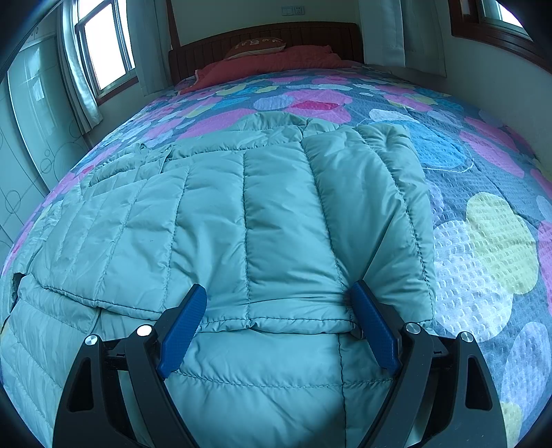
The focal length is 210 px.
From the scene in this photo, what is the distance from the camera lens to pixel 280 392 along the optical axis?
6.4cm

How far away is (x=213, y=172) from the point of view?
168 mm

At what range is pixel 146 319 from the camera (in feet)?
0.298

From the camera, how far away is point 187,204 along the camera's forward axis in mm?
145

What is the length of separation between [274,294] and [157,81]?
5.776 feet

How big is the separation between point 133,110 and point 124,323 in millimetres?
2146

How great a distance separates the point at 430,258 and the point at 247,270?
0.101 metres

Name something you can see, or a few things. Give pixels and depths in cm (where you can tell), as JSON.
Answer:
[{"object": "red pillow", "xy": [276, 58], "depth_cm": 87.6}, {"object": "large pale green quilted jacket", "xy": [262, 214], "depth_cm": 13.2}, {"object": "dark wooden headboard", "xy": [262, 34]}]

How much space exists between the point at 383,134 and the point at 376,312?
0.149 meters

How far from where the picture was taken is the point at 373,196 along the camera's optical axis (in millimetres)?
118

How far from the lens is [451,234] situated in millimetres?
118

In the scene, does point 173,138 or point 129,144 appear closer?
point 173,138

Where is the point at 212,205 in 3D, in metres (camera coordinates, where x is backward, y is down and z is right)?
(-0.142, -0.018, -0.046)

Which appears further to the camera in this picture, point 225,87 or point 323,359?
point 225,87

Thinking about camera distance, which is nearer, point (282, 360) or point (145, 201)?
point (282, 360)

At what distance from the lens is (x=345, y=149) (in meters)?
0.148

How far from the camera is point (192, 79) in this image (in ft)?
3.804

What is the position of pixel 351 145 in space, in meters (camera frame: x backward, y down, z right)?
(-0.152, -0.069, 0.057)
